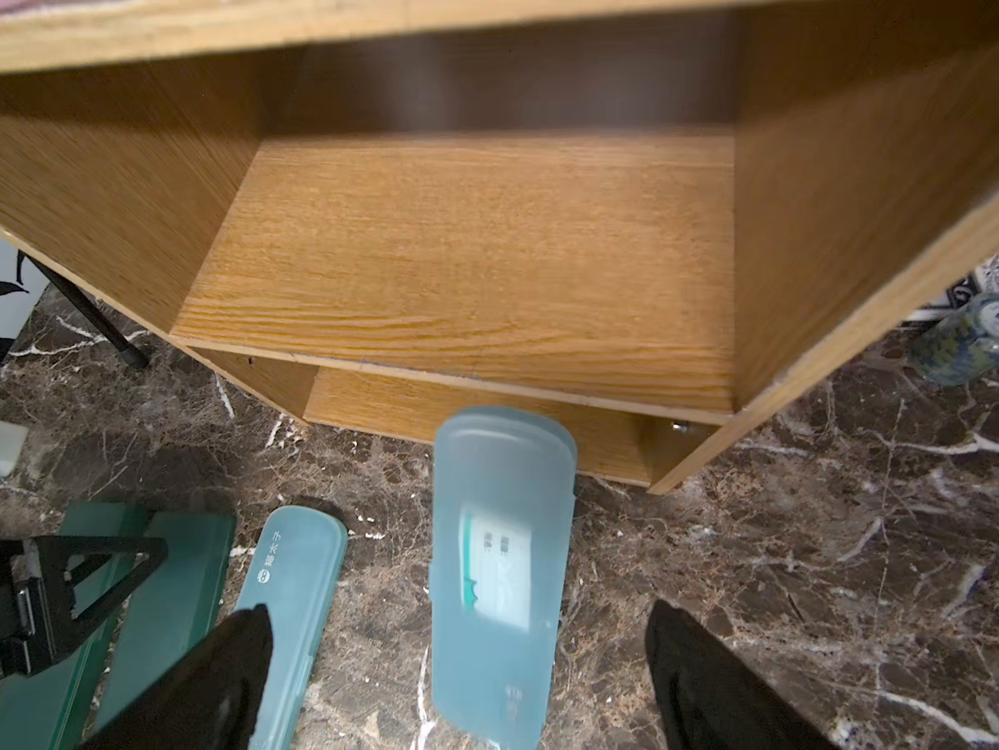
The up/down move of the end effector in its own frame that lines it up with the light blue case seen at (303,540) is 181 mm down.
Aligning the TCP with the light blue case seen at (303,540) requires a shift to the left.
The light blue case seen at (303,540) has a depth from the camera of 353 mm.
